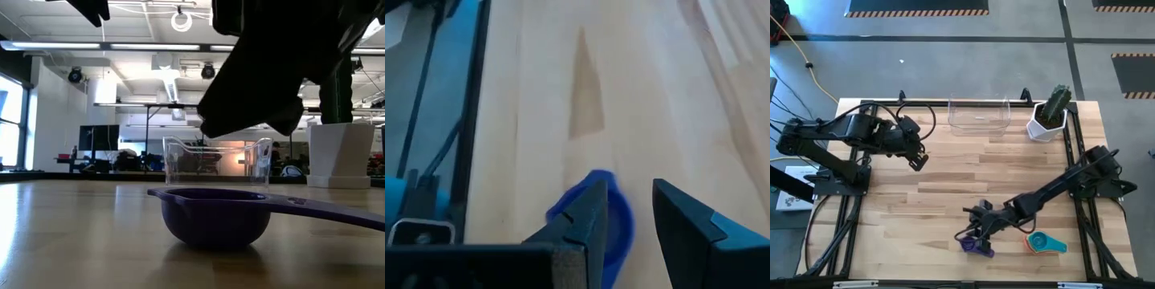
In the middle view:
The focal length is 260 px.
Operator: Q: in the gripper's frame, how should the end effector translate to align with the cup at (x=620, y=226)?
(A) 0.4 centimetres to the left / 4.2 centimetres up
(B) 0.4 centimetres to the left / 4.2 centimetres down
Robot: (B) 0.4 centimetres to the left / 4.2 centimetres down
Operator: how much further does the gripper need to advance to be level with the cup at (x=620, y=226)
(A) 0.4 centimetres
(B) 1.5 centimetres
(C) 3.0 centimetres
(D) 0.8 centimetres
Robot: (C) 3.0 centimetres
